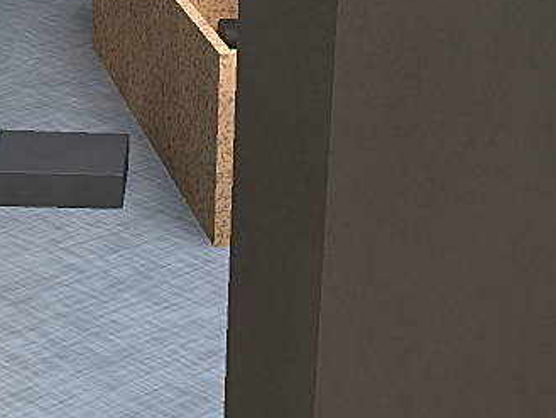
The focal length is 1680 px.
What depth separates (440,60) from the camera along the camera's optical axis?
26.5 centimetres

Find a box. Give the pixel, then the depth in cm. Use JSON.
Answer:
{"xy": [58, 170], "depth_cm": 104.8}

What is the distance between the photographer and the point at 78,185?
1.048 metres

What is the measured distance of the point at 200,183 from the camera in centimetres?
103.1

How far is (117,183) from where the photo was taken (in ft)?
3.438

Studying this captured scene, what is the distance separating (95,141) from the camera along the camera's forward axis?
43.20 inches

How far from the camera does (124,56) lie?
1.236 metres

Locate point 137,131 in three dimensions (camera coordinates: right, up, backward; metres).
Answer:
(-0.097, 0.054, -1.186)

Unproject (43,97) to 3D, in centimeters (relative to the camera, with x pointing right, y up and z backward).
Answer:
(-17.0, 8.1, -124.3)

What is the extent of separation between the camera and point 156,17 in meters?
1.120

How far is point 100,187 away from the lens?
1049 mm

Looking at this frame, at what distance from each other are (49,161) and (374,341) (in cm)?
80.3
